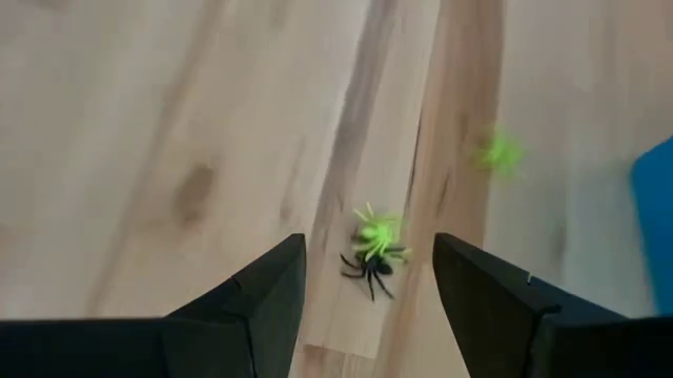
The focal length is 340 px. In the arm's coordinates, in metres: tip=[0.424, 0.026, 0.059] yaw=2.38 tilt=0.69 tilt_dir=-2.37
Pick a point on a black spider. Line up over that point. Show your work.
Black spider: pixel (367, 267)
Going straight down, the gripper lands at: (359, 267)
Gap right in the picture: about 0.004 m
Gap up in the picture: about 0.001 m
Picture right, in the arm's axes = (cos(yaw), sin(yaw)) = (cos(2.38), sin(2.38)) = (-0.724, 0.690)
Picture up, in the arm's axes = (-sin(yaw), cos(yaw)) = (-0.690, -0.724)
Move = gap right * picture right + gap up * picture up = 0.004 * (-0.724, 0.690) + 0.001 * (-0.690, -0.724) = (-0.004, 0.002) m
Target = tip + move = (0.424, 0.026) + (-0.004, 0.002) = (0.420, 0.028) m
Distance to move = sqrt((-0.004)^2 + 0.002^2) = 0.004 m
Lined up before the move (within 0.02 m)? 0.004 < 0.02, so yes
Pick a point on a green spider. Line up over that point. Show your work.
Green spider: pixel (375, 235)
Going straight down, the gripper lands at: (359, 267)
Gap right in the picture: about 0.008 m
Gap up in the picture: about 0.016 m
Picture right, in the arm's axes = (cos(yaw), sin(yaw)) = (cos(2.38), sin(2.38)) = (-0.724, 0.690)
Picture up, in the arm's axes = (-sin(yaw), cos(yaw)) = (-0.690, -0.724)
Move = gap right * picture right + gap up * picture up = 0.008 * (-0.724, 0.690) + 0.016 * (-0.690, -0.724) = (-0.017, -0.006) m
Target = tip + move = (0.424, 0.026) + (-0.017, -0.006) = (0.407, 0.020) m
Distance to move = sqrt((-0.017)^2 + (-0.006)^2) = 0.018 m
Lined up before the move (within 0.02 m)? 0.018 < 0.02, so yes
